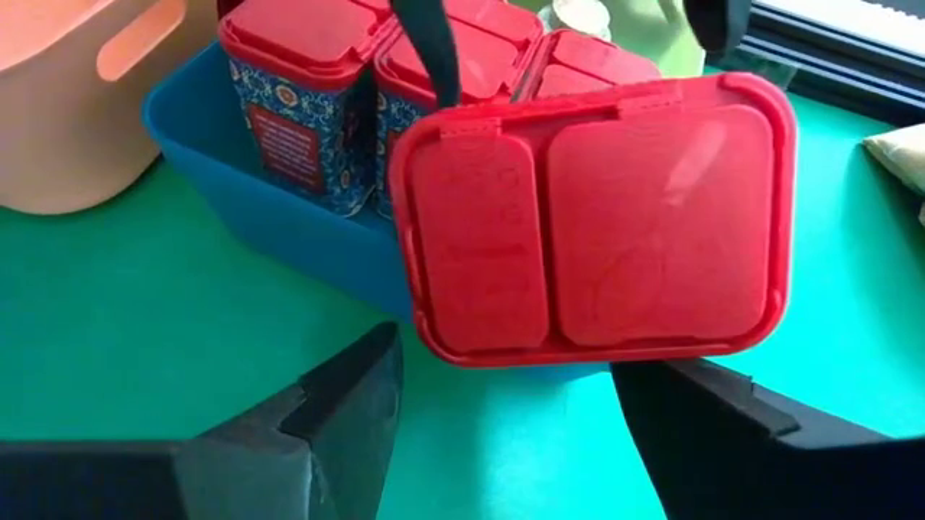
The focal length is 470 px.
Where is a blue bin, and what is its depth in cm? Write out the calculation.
Location: (341, 250)
Edge pixels: (166, 79), (404, 321)
Size in pixels = √((404 - 166)² + (321 - 79)²) = 339 px
Physical size ≈ 12.0 cm
Depth = focal length · physical size / size in pixels = 470 · 12.0 / 339 = 16.6 cm
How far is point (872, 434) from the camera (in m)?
0.061
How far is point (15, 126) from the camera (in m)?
0.142
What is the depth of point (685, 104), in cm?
6.9
